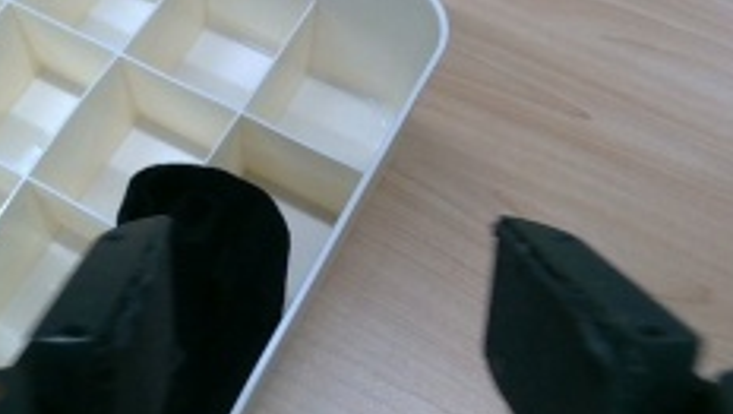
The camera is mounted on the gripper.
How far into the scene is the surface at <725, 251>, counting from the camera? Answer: 31.8 cm
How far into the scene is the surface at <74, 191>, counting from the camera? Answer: 28.3 cm
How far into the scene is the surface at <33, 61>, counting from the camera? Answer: 30.5 cm
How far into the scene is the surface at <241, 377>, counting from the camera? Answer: 21.1 cm
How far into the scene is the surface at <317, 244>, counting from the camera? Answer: 29.5 cm
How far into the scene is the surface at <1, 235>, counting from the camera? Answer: 24.2 cm
